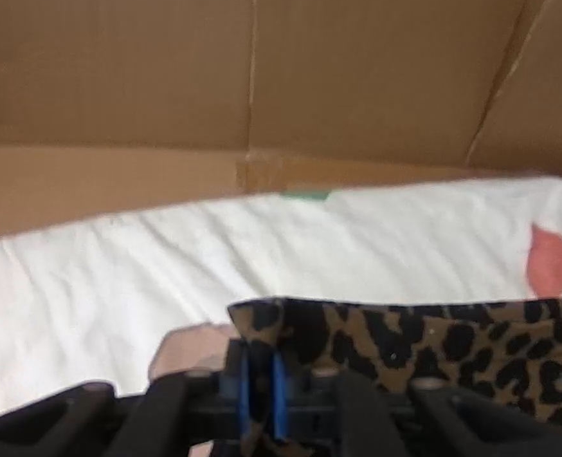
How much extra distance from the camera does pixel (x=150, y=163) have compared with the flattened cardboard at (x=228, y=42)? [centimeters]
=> ~5.5cm
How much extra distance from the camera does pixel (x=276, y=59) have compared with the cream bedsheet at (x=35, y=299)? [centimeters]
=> ~7.7cm
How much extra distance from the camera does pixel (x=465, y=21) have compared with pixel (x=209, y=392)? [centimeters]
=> ~22.9cm
